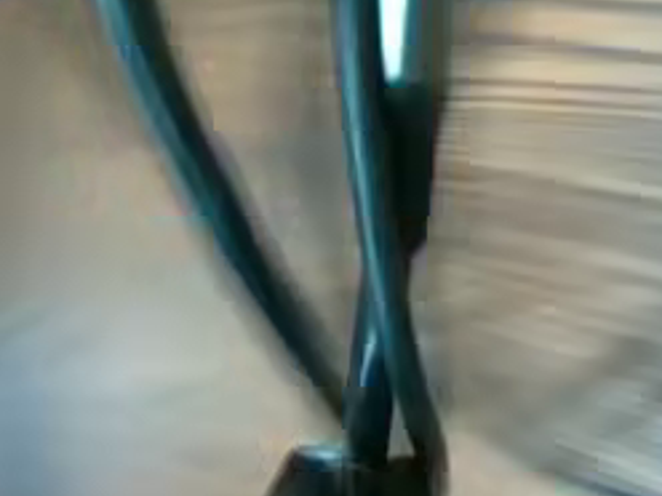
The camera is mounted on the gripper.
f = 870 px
- the spot at [230, 406] depth (from camera) (millimeters): 310
- distance camera to the spot at [465, 470] (millimeters): 232
- 3D distance between the spot at [73, 372] and the spot at [521, 268] (millimeters): 256
